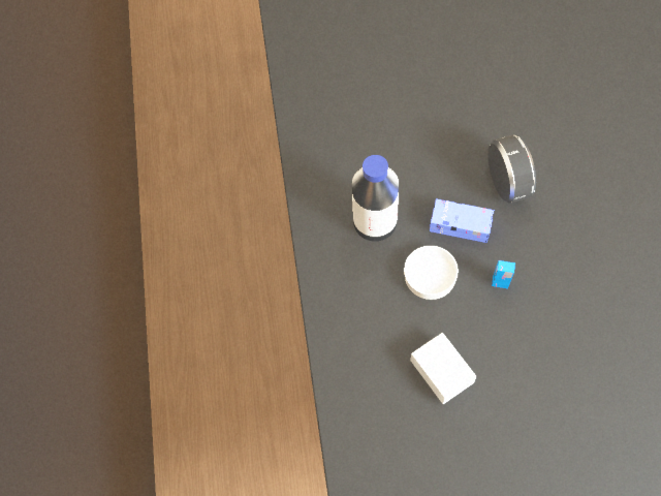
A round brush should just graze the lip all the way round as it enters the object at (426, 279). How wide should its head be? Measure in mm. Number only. 65
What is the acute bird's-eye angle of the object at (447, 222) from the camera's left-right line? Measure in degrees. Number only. 14
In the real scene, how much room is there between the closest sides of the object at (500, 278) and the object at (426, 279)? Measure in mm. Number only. 45
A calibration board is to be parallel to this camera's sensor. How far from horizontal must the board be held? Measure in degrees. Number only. 25
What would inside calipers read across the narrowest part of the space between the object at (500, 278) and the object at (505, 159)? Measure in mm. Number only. 93
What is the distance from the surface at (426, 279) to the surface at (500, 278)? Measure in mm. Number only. 94
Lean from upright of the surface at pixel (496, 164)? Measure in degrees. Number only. 0
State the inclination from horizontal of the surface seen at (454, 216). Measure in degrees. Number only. 0
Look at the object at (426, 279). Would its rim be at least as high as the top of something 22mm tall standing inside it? no
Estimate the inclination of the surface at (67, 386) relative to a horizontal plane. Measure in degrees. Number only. 90
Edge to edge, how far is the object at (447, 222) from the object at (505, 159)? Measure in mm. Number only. 21
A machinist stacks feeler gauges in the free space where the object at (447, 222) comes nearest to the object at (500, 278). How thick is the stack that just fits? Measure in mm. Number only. 48
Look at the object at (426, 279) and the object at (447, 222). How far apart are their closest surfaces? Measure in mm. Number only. 28
